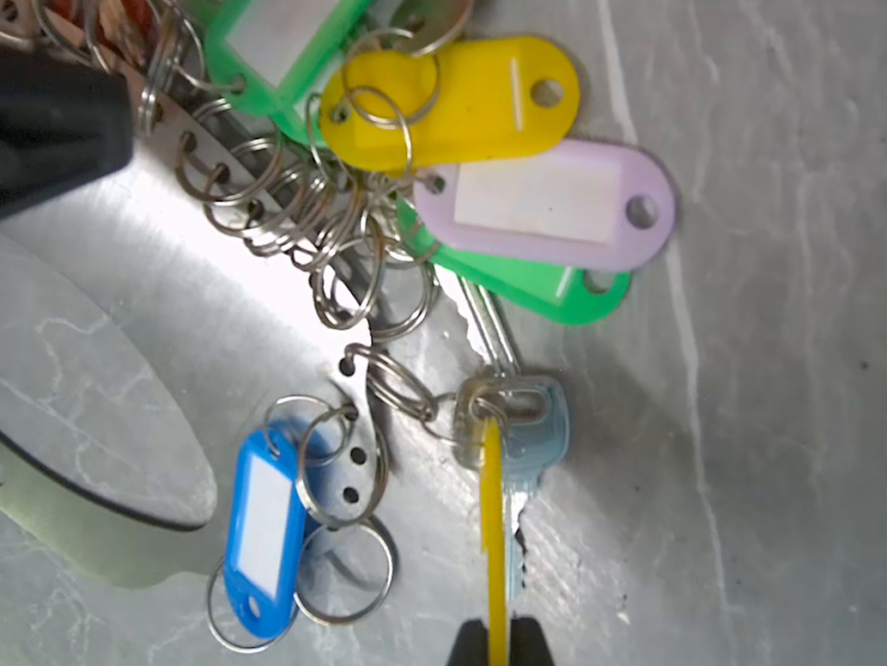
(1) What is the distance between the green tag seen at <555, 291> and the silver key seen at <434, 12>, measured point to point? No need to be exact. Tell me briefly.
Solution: They're about 55 millimetres apart.
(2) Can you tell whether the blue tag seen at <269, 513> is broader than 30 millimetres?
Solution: No.
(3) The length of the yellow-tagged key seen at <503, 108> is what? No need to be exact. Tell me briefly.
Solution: Approximately 49 millimetres.
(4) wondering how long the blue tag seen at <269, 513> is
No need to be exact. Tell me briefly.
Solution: My estimate is 51 millimetres.
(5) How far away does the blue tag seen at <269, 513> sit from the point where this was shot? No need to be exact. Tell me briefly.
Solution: Maybe 137 millimetres.
